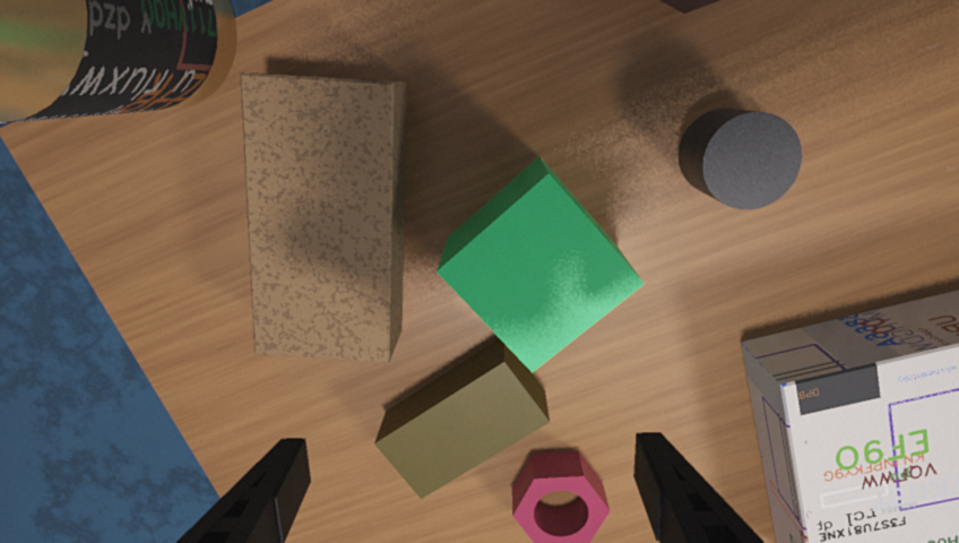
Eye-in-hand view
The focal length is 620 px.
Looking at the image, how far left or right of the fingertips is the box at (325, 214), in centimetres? left: 4.7 cm
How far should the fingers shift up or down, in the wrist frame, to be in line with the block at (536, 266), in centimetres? up: 1.6 cm
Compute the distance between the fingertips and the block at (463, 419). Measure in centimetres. 10.1 cm
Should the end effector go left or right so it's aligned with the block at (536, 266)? right
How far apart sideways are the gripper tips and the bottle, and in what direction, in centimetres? left: 8.4 cm
